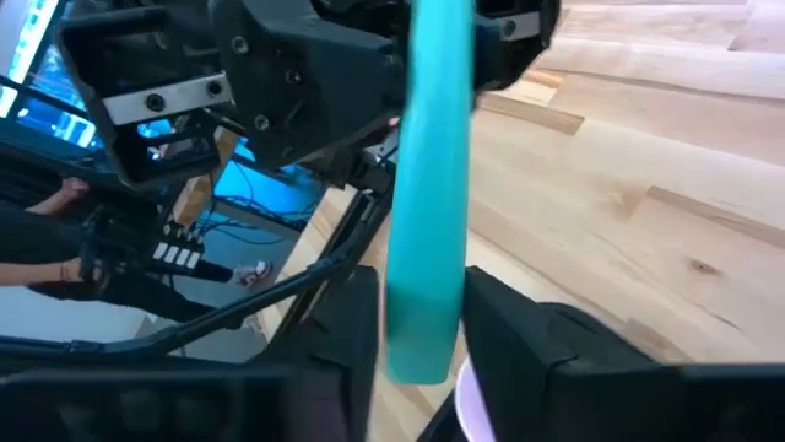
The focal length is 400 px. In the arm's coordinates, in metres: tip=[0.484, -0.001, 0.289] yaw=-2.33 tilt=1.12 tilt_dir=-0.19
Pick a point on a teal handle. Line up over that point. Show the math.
Teal handle: pixel (422, 325)
Spot straight below the gripper: (429, 288)
Error right in the picture ≈ 0.002 m
Error up in the picture ≈ -0.012 m
Picture right, in the arm's axes = (cos(yaw), sin(yaw)) = (cos(-2.33), sin(-2.33)) = (-0.688, -0.725)
Picture up, in the arm's axes = (-sin(yaw), cos(yaw)) = (0.725, -0.688)
Move = error right · picture right + error up · picture up = 0.002 · (-0.688, -0.725) + (-0.012) · (0.725, -0.688) = (-0.010, 0.007) m
New position = tip + move = (0.484, -0.001) + (-0.010, 0.007) = (0.474, 0.006) m
Distance to move = √((-0.010)² + 0.007²) = 0.012 m
Already lined up (within 0.02 m)? 0.012 < 0.02, so yes
